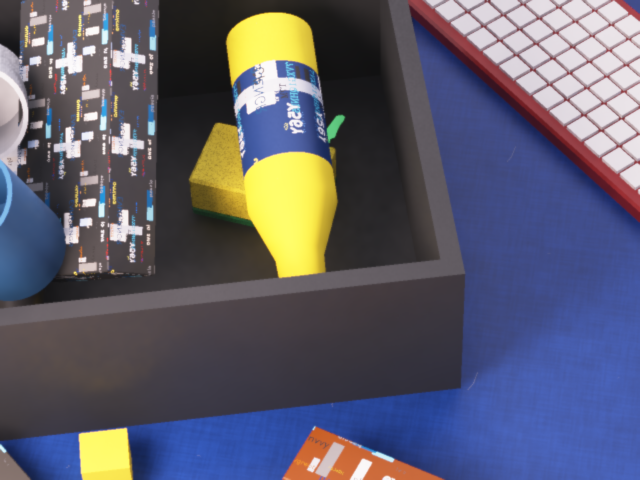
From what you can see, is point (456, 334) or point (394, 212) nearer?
point (456, 334)

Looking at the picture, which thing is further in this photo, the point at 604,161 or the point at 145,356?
the point at 604,161

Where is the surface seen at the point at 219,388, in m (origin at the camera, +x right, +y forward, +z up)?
(-0.064, 1.352, -0.095)

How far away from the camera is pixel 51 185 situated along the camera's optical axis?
4.480 ft

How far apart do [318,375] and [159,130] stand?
0.889 ft

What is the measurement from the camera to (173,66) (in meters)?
1.53

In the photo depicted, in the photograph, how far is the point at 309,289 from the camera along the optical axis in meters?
1.29

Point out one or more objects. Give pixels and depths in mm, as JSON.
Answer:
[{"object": "box", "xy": [93, 129], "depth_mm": 1340}, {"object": "cube", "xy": [106, 455], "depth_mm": 1322}]

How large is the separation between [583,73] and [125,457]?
46.1 cm

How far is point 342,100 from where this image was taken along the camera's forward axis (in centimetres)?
154.8

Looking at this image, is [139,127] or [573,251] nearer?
[139,127]

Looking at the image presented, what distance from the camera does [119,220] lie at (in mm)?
1330

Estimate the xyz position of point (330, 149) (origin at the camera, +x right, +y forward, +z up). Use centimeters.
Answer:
(0.7, 146.8, 6.3)

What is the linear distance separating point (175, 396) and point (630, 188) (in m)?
0.36

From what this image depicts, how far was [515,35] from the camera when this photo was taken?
5.136ft

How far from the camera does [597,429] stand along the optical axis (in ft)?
4.46

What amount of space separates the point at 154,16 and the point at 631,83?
37.4 cm

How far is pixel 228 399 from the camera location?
136.2 centimetres
